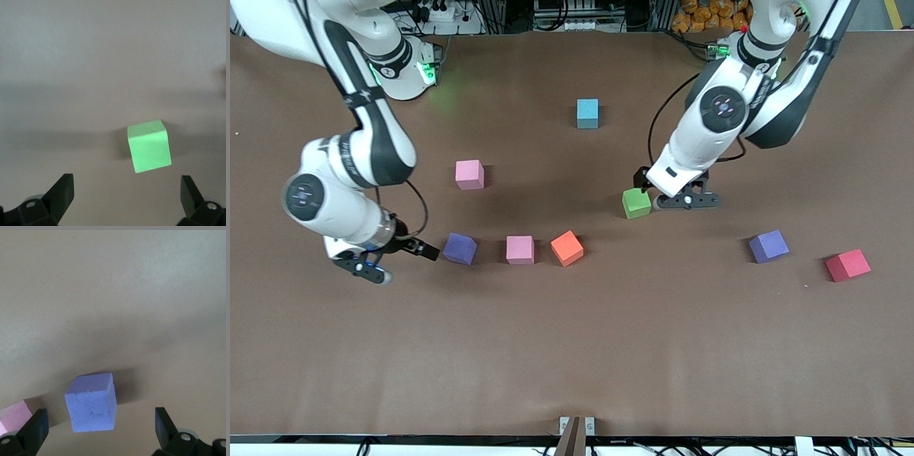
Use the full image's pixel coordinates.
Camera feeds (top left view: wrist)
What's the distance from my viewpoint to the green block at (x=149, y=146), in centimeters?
28.1 cm

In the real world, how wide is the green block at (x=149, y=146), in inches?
2.4 in

